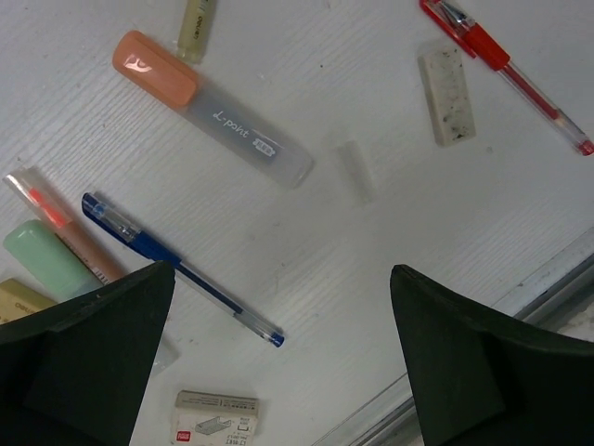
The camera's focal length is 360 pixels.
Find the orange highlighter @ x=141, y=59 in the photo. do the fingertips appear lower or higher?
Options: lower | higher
lower
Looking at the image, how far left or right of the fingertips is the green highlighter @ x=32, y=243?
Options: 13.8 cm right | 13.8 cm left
13.8 cm left
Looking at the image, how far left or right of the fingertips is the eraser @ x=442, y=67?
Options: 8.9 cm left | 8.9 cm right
8.9 cm right
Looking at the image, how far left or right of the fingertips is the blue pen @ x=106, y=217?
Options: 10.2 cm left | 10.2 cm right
10.2 cm left
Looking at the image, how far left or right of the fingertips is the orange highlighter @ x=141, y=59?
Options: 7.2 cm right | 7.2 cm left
7.2 cm left
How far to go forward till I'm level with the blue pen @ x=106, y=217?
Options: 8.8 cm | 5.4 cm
5.4 cm
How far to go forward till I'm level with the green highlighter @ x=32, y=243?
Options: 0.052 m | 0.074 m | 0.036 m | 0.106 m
0.036 m
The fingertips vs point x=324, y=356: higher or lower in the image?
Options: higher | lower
higher
